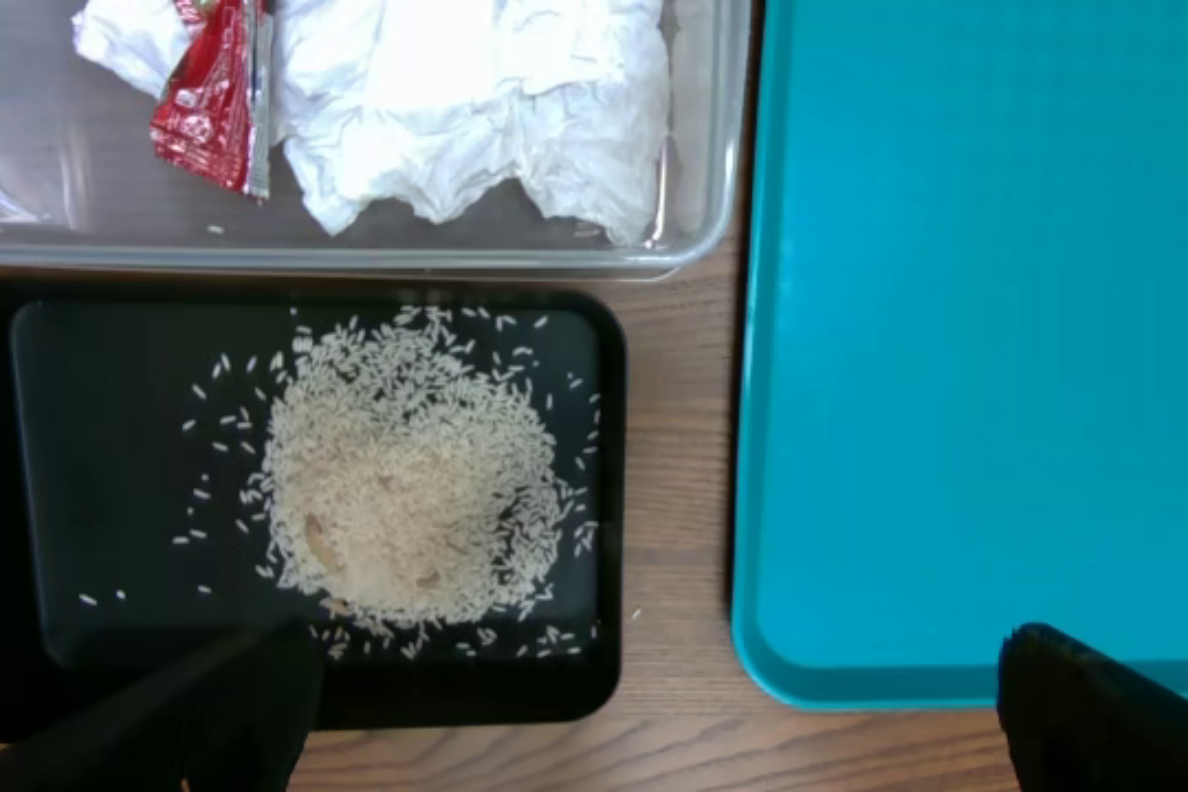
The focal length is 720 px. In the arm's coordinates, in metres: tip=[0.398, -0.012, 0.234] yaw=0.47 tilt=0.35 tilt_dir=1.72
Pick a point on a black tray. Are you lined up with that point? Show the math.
Black tray: pixel (111, 344)
Spot straight below the gripper: (602, 406)
Error right in the image ≈ -0.210 m
Error up in the image ≈ 0.028 m
Image right, in the arm's axes = (cos(yaw), sin(yaw)) = (cos(0.47), sin(0.47)) = (0.892, 0.453)
Image up, in the arm's axes = (-sin(yaw), cos(yaw)) = (-0.453, 0.892)
Move = error right · image right + error up · image up = -0.210 · (0.892, 0.453) + 0.028 · (-0.453, 0.892) = (-0.200, -0.070) m
New position = tip + move = (0.398, -0.012) + (-0.200, -0.070) = (0.198, -0.082) m
Distance to move = √((-0.200)² + (-0.070)²) = 0.212 m
Lined up (within 0.02 m)? 0.212 ≥ 0.02, so no
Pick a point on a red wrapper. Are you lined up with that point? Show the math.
Red wrapper: pixel (212, 111)
Spot straight below the gripper: (602, 406)
Error right in the image ≈ -0.139 m
Error up in the image ≈ 0.113 m
Image right, in the arm's axes = (cos(yaw), sin(yaw)) = (cos(0.47), sin(0.47)) = (0.892, 0.453)
Image up, in the arm's axes = (-sin(yaw), cos(yaw)) = (-0.453, 0.892)
Move = error right · image right + error up · image up = -0.139 · (0.892, 0.453) + 0.113 · (-0.453, 0.892) = (-0.175, 0.038) m
New position = tip + move = (0.398, -0.012) + (-0.175, 0.038) = (0.223, 0.026) m
Distance to move = √((-0.175)² + 0.038²) = 0.179 m
Lined up (within 0.02 m)? 0.179 ≥ 0.02, so no
